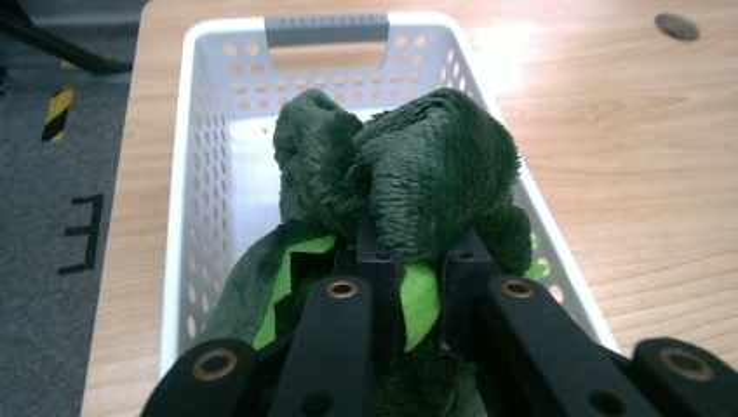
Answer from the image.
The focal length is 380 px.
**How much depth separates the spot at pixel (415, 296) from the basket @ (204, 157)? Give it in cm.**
Roughly 12.8 centimetres.

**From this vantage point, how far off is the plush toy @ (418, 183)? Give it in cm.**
Roughly 8.8 centimetres.

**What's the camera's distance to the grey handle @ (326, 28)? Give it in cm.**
Roughly 24.0 centimetres.

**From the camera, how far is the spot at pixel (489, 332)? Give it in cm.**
Roughly 7.2 centimetres.

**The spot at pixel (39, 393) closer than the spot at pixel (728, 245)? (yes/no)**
No.

